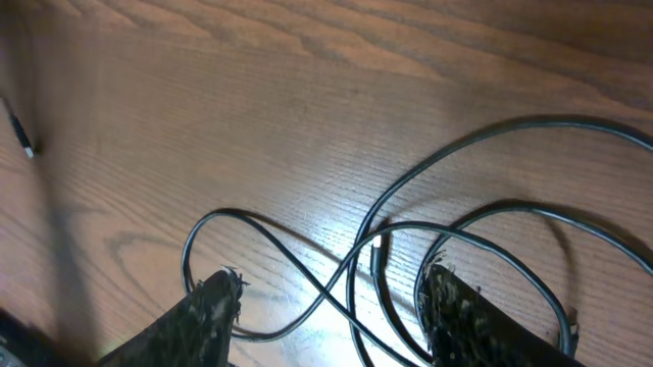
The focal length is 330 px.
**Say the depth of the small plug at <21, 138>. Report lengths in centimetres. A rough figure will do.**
The camera is 36 centimetres from the small plug at <21, 138>.

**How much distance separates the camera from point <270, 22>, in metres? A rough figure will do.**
Around 0.24 metres.

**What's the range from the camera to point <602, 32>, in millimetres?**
Depth: 169 millimetres.

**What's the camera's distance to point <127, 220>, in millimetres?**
Around 321 millimetres.

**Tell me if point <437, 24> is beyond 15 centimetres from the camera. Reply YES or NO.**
YES.

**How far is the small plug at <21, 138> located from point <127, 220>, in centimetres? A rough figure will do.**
17 centimetres or so.

